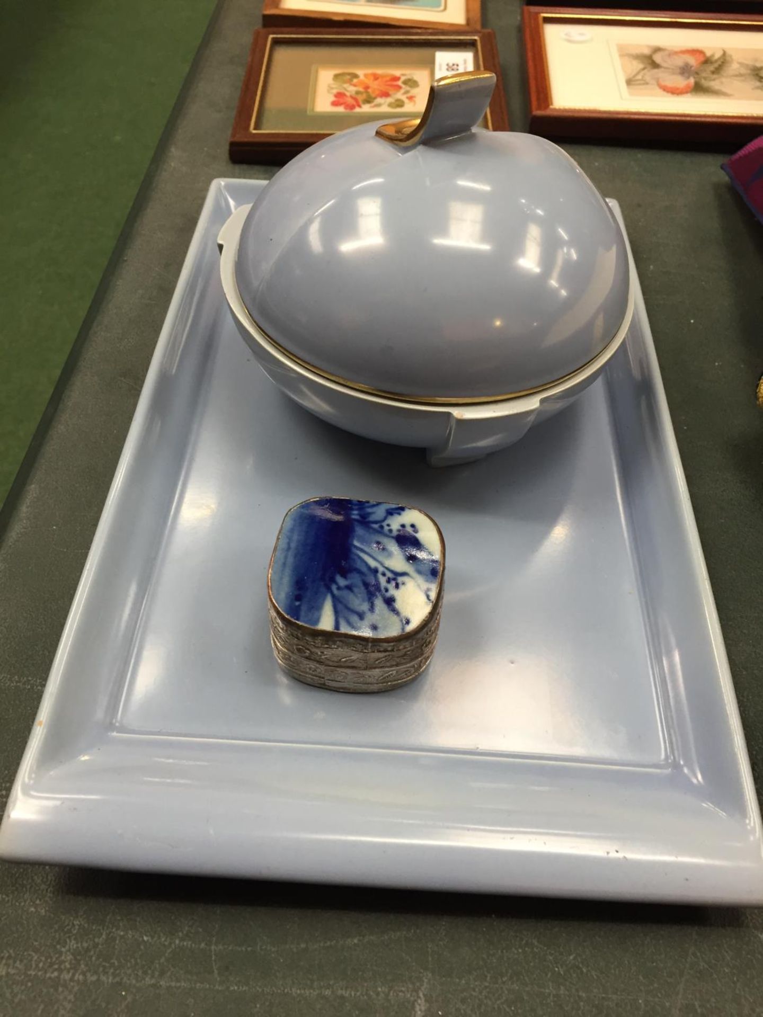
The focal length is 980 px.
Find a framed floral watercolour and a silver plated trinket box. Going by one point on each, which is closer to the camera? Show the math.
Framed floral watercolour: pixel (347, 82), depth ~ 85.9 cm
Silver plated trinket box: pixel (355, 593), depth ~ 48.0 cm
Compare the depths: 48.0 < 85.9
Closer to the camera: silver plated trinket box
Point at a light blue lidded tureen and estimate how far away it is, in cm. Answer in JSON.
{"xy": [431, 279], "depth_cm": 48.1}
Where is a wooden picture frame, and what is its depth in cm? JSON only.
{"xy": [343, 39], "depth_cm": 88.6}
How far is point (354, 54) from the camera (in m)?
0.883
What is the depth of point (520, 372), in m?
0.499
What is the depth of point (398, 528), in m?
0.498
